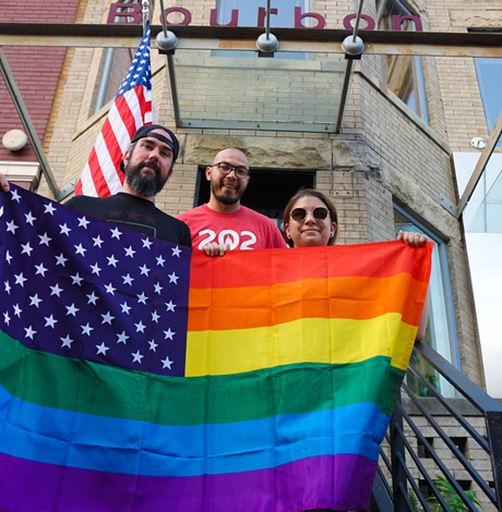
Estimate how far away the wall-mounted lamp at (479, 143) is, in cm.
903.9
